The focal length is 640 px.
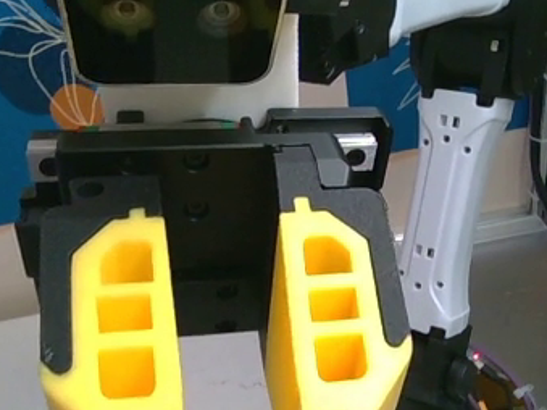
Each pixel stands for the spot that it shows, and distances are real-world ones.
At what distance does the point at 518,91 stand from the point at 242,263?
1.135ft

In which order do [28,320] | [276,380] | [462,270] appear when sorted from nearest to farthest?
[276,380] < [462,270] < [28,320]

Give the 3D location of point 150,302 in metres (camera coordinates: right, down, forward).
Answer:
(-0.025, 0.020, 0.129)

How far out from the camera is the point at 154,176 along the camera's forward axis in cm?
15.3

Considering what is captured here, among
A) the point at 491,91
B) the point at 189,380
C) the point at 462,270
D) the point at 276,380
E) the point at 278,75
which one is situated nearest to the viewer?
the point at 276,380

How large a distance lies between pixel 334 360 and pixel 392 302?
0.059 feet

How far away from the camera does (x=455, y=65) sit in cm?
45.7

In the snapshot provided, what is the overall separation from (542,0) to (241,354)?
0.49 meters

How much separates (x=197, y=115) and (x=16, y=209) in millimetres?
702

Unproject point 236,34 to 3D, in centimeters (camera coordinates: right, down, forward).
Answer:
(-0.7, -3.4, 12.9)

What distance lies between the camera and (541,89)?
759mm

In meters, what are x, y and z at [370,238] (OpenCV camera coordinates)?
(0.022, 0.008, 0.143)

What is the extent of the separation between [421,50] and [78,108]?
1.414 ft

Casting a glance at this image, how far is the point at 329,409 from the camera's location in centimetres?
12.0

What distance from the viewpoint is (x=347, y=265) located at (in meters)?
0.14

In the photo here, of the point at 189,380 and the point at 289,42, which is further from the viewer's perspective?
the point at 189,380

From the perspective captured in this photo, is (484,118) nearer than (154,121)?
No

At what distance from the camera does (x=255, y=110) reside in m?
0.17

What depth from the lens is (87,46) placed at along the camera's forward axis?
12.6 centimetres

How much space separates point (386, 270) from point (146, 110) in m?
0.07

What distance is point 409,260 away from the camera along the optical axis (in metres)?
0.51

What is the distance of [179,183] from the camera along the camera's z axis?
0.16m

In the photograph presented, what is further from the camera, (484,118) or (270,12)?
(484,118)
